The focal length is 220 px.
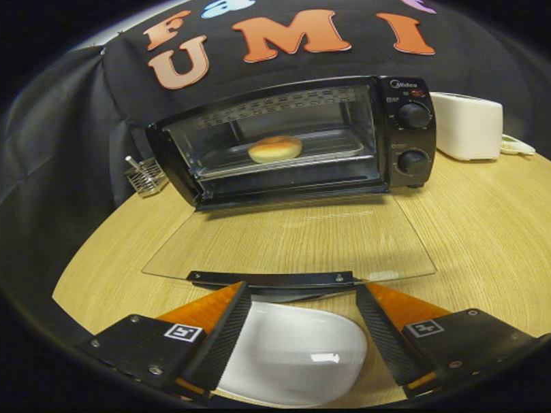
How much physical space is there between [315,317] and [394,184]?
203mm

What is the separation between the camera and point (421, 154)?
21.2 cm

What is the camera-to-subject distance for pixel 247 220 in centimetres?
33.0

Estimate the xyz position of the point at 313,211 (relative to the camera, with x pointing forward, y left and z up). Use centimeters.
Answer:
(30.0, -5.2, -0.7)

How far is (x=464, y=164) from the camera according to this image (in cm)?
28.2

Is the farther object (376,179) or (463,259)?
(376,179)

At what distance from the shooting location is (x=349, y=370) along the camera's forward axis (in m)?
0.107

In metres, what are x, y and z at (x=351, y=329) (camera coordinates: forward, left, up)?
(0.135, -0.054, -0.106)

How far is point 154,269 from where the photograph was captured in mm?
291

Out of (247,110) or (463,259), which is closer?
(463,259)

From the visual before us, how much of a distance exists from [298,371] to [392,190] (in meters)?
0.274

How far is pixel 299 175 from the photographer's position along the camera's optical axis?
0.988 ft

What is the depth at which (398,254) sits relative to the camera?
19.4 centimetres

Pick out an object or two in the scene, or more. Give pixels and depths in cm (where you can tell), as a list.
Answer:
- open toaster oven (295,136)
- white dish (295,354): 13.2 cm
- lowered glass door (288,238)
- wooden table (506,241)

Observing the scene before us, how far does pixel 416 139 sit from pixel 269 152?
7.68 inches

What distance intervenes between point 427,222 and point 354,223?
0.089 metres

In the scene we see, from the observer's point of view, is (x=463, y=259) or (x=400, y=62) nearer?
(x=463, y=259)

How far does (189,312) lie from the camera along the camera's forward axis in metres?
0.101
